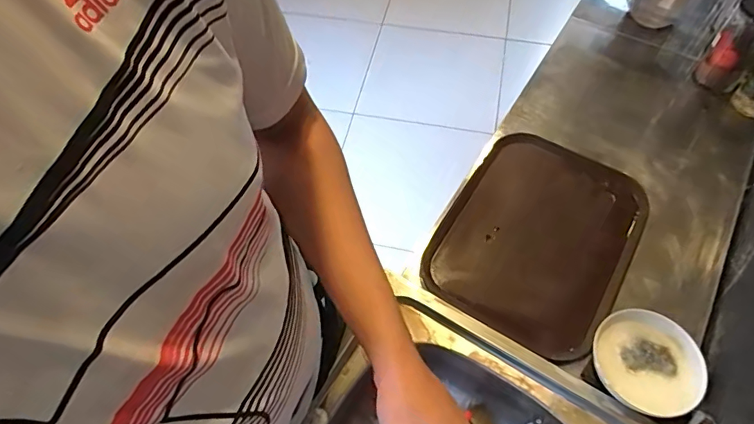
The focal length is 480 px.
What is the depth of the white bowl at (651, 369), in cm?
70.5
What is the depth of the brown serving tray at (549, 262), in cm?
84.2
